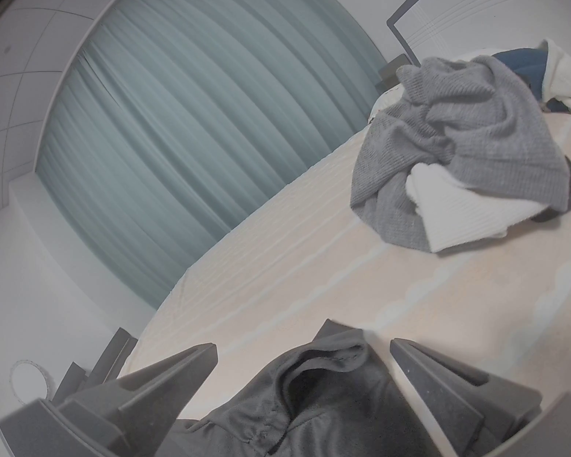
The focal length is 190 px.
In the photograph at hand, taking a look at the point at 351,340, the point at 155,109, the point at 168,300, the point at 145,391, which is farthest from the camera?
the point at 155,109

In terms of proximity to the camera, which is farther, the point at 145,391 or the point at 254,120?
the point at 254,120

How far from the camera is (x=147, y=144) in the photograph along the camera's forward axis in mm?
1290

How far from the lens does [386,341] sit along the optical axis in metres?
0.109

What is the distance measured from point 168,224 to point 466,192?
1878 mm

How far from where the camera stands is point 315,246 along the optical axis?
0.960 feet

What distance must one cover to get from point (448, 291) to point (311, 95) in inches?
54.89

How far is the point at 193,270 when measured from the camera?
1081 mm

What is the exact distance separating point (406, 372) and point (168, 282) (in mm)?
2277

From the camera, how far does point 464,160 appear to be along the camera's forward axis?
0.323 ft

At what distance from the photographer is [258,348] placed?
193mm

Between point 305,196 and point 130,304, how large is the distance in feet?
8.137

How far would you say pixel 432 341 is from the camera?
0.087 meters

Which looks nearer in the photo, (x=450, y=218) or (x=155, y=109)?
(x=450, y=218)

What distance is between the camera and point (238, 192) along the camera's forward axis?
1428 millimetres

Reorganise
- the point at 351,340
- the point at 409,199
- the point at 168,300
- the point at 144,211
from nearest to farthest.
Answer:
the point at 351,340
the point at 409,199
the point at 168,300
the point at 144,211

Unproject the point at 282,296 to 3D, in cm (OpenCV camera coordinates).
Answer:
(-0.4, 9.0, 24.5)

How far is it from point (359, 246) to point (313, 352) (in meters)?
0.138

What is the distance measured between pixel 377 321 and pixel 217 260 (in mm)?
724

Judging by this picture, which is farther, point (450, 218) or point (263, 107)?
point (263, 107)

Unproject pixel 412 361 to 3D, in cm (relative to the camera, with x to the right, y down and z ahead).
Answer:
(5.4, 5.6, 5.9)

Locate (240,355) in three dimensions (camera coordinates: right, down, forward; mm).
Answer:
(-58, 155, 202)

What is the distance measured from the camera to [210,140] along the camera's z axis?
1283mm
